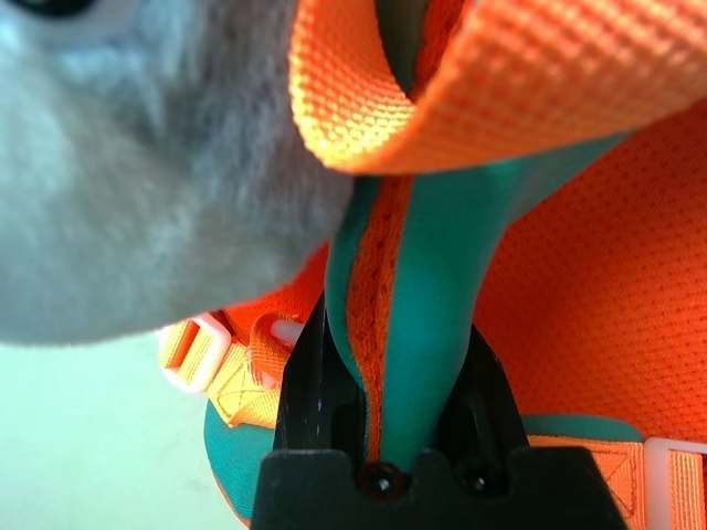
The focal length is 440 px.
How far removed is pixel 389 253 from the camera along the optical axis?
0.065m

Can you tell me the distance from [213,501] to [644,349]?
171 millimetres

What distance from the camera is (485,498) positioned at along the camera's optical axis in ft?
0.199

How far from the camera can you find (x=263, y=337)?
0.425 ft

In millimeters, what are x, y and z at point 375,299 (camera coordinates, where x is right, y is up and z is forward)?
(5, -6, 71)

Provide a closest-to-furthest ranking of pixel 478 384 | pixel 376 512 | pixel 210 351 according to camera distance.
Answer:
pixel 376 512 → pixel 478 384 → pixel 210 351

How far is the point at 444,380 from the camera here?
3.01 inches

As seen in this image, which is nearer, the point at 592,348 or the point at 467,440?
the point at 467,440

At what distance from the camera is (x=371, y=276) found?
69 mm

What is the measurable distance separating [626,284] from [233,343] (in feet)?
0.402

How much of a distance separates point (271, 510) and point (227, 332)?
0.102 metres

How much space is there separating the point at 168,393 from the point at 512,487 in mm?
194

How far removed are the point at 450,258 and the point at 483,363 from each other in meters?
0.031

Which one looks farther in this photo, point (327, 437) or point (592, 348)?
point (592, 348)

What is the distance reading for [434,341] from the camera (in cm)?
7.2

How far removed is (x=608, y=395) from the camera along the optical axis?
4.35 inches

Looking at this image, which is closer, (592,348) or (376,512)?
(376,512)

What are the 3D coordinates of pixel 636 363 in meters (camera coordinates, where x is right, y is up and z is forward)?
(0.072, -0.025, 0.106)

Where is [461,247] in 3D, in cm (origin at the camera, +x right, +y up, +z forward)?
(1.7, 0.2, 6.4)

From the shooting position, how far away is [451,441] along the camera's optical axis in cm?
7.9

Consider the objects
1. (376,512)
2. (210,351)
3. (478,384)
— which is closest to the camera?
(376,512)

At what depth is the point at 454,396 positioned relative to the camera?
3.12 inches

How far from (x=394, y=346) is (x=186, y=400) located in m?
0.173
